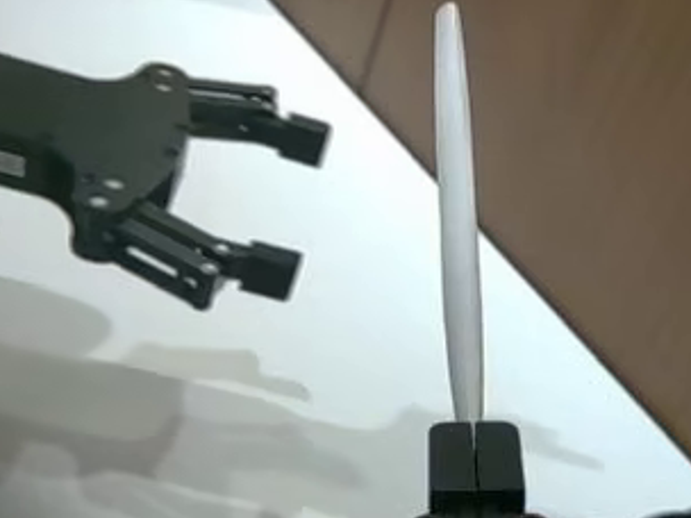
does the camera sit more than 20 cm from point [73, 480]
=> Yes.
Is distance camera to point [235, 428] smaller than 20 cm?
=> No.
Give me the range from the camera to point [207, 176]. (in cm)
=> 57.3 cm or so.
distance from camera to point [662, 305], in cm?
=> Close to 47.4 cm.
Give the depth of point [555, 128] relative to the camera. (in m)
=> Roughly 0.522 m from the viewpoint.
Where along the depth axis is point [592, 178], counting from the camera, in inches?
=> 19.8 in or so.
